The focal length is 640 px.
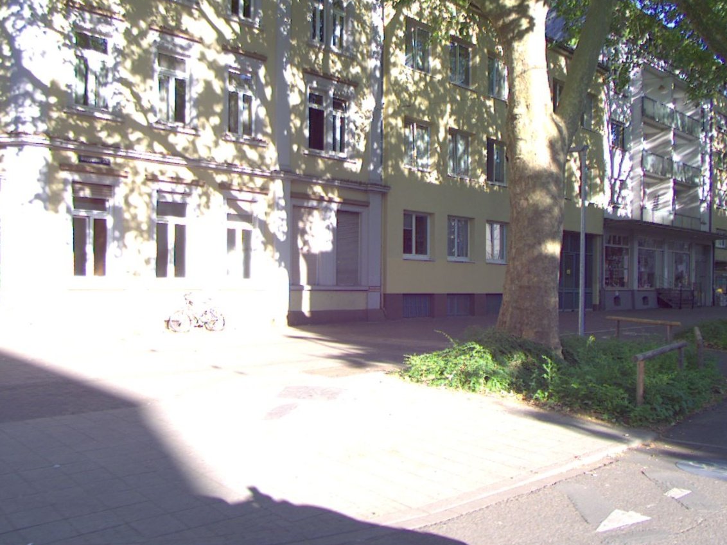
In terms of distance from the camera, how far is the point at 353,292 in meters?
22.3

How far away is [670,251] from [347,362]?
113 ft

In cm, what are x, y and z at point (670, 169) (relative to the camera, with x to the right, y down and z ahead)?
(1835, -593, 3967)

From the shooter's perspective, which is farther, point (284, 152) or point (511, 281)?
point (284, 152)

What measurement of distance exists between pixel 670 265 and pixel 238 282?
30.8 meters

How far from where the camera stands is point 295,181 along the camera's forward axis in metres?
20.5

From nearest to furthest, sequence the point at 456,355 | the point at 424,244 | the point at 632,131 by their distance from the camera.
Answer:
the point at 456,355 → the point at 424,244 → the point at 632,131

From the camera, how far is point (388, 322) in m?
21.4

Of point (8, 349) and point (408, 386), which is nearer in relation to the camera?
point (408, 386)

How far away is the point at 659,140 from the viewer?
4079 centimetres

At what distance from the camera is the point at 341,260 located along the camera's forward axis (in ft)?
72.8

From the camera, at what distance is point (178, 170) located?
58.0ft

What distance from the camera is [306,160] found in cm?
2084

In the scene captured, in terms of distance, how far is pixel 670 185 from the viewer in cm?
4027

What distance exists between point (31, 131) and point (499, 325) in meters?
11.6

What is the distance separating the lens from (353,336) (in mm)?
16729

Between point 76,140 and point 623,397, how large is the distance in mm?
13625

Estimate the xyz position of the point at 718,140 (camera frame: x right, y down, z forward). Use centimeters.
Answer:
(2479, -888, 4659)

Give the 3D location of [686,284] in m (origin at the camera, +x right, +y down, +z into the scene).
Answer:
(20.50, 0.76, 42.08)

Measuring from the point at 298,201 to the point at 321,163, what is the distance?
62.9 inches

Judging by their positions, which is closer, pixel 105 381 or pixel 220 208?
pixel 105 381

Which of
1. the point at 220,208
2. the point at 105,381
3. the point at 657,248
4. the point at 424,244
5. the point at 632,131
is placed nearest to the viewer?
the point at 105,381

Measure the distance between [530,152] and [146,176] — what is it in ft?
35.1
